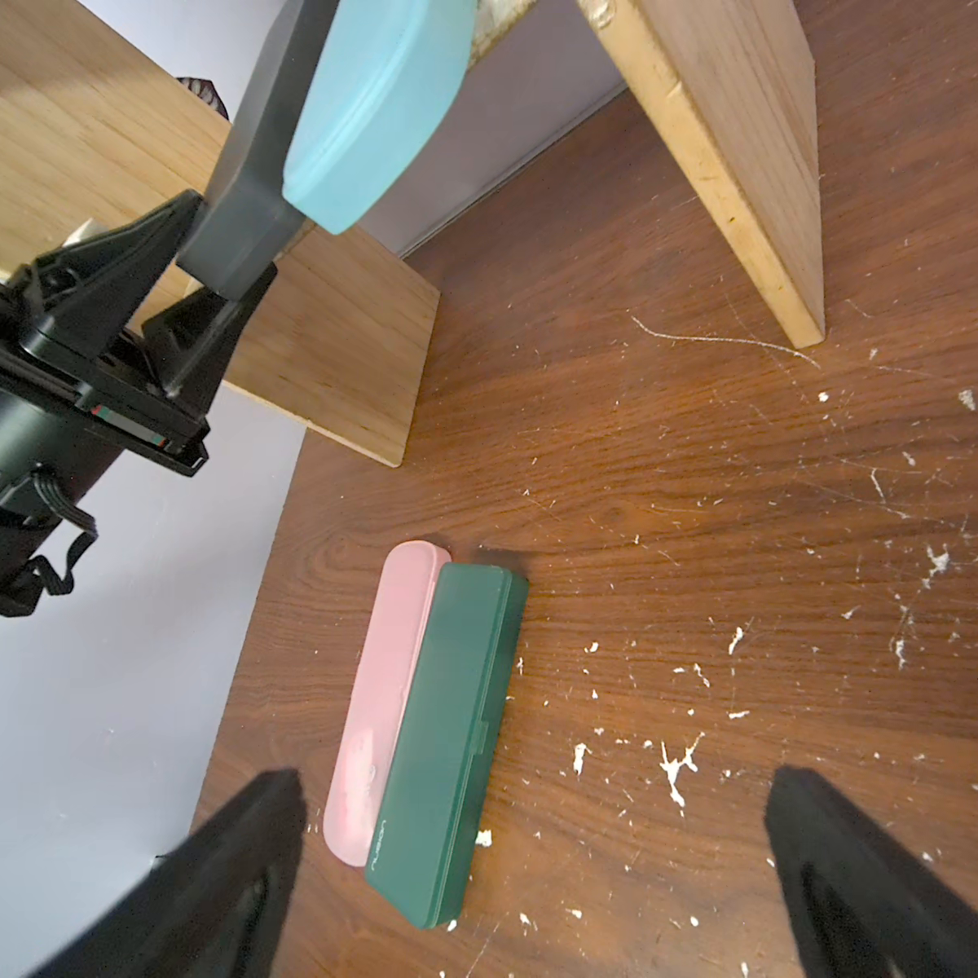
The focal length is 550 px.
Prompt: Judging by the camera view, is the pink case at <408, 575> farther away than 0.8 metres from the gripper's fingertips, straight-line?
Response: nope

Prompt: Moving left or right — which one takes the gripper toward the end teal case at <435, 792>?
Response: left

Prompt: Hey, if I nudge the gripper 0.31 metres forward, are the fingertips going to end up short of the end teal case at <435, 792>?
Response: nope

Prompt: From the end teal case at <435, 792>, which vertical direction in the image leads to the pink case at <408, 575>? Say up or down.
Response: up

